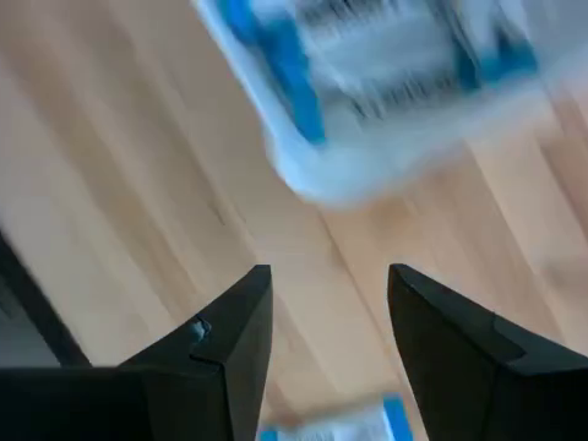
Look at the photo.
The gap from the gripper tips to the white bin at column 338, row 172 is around 6.5 cm.
